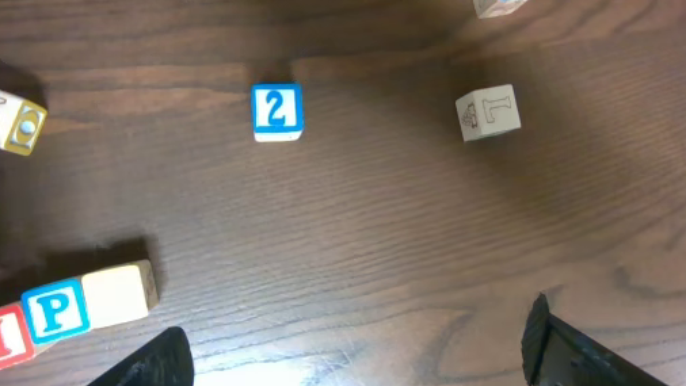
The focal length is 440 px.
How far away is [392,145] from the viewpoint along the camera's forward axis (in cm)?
31.0

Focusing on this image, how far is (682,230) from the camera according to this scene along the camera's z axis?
13.81 inches

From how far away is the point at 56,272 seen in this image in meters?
0.27

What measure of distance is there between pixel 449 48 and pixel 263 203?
6.88 inches

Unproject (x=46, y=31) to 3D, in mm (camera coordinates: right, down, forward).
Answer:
(-181, -99, 272)

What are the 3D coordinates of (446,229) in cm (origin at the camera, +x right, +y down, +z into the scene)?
(7.4, 2.6, 31.3)

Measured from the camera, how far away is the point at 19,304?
0.24 meters

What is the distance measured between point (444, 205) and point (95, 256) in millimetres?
230

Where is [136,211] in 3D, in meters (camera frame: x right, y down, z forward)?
(-0.129, 0.012, 0.276)

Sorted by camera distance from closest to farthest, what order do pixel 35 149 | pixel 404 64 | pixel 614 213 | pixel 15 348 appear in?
pixel 15 348
pixel 35 149
pixel 404 64
pixel 614 213

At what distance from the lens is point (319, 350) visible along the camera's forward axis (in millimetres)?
292

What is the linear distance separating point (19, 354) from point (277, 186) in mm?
168

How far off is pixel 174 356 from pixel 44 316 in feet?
0.65

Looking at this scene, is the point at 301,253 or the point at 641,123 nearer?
the point at 301,253

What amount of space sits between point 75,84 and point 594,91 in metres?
0.37

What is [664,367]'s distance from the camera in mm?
340

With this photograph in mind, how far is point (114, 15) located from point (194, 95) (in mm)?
69

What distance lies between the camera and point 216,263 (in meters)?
0.28

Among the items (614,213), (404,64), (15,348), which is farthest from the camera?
(614,213)

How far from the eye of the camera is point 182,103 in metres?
0.28

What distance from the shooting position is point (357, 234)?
0.30 metres

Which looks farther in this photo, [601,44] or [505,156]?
[601,44]

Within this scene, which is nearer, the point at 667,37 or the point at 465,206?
the point at 465,206
